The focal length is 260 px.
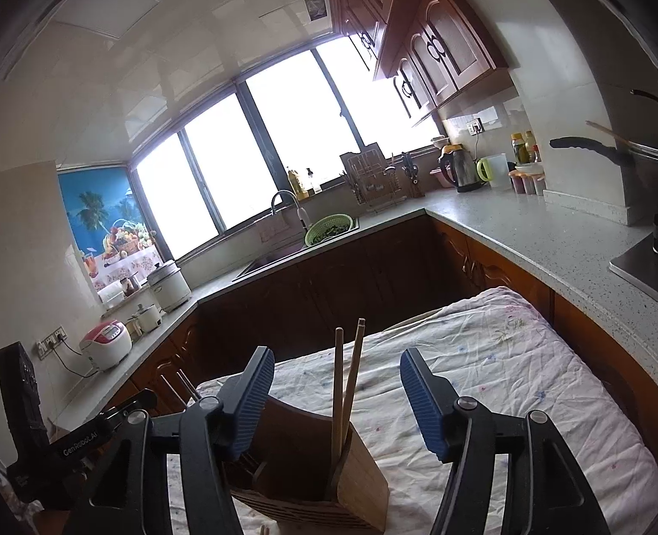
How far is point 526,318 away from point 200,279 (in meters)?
2.272

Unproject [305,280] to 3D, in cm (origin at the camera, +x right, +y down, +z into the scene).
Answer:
(-12.4, 6.9, 137.9)

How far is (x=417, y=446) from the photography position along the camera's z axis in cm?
25.2

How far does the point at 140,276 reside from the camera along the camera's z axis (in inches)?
71.06

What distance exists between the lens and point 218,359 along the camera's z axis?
57.87 inches

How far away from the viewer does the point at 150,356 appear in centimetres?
99.8

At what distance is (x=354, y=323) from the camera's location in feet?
4.720

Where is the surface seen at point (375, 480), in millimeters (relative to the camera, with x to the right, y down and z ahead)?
(43, 199, 184)

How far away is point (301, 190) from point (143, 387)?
5.038 ft

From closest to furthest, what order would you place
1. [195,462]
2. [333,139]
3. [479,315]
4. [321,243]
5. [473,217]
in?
[195,462] → [479,315] → [473,217] → [321,243] → [333,139]

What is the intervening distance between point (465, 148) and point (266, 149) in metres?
1.463

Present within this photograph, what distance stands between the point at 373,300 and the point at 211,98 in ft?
6.750

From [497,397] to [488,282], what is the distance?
1.787ft

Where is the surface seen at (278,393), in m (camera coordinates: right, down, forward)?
(-0.099, 0.241, 0.461)

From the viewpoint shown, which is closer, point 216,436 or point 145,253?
point 216,436

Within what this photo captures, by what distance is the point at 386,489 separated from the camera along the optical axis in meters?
0.200

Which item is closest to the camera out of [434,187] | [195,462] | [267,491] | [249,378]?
[195,462]

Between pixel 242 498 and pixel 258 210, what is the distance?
2063 millimetres

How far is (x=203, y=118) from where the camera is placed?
1.834 metres

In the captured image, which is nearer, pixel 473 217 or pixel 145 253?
pixel 473 217

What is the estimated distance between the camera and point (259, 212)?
6.706 feet

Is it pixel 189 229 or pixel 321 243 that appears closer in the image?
pixel 321 243

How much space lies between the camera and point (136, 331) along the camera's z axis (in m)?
1.224
